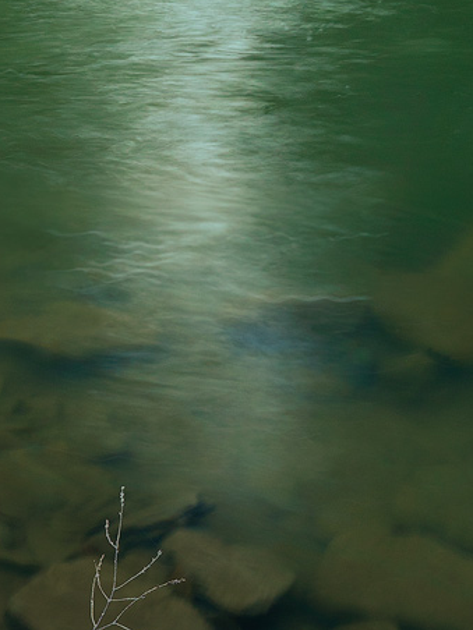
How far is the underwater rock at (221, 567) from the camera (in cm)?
230.1
